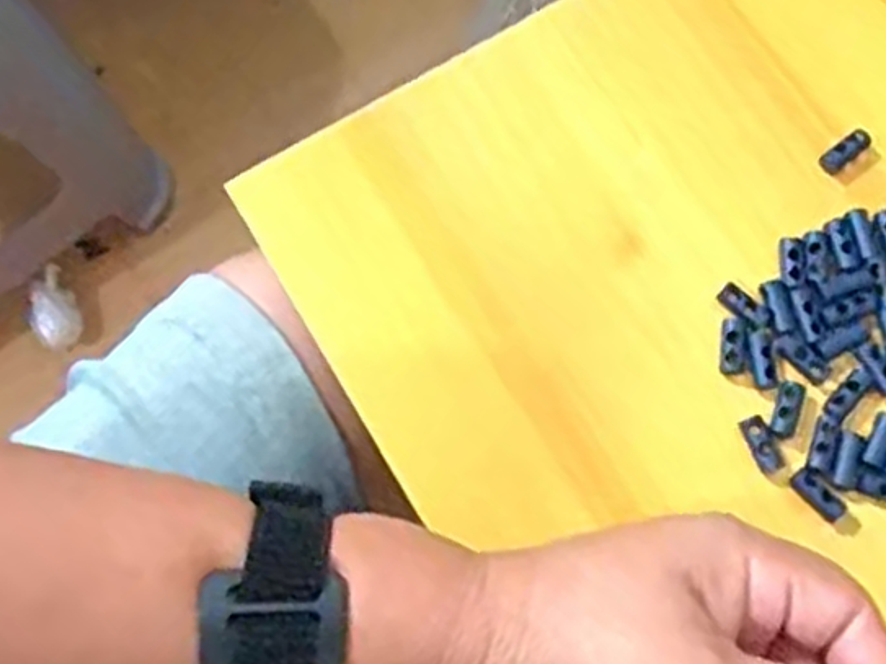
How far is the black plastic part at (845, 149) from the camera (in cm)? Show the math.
Endpoints: (823, 171), (868, 133)
Real span ≈ 2.1 cm
Span in the image = sqrt((868 - 823)^2 + (171 - 133)^2) = 59 px
Focal length ≈ 1060 px
Depth = focal length * real span / span in the image = 1060 * 2.1 / 59 = 37.7 cm
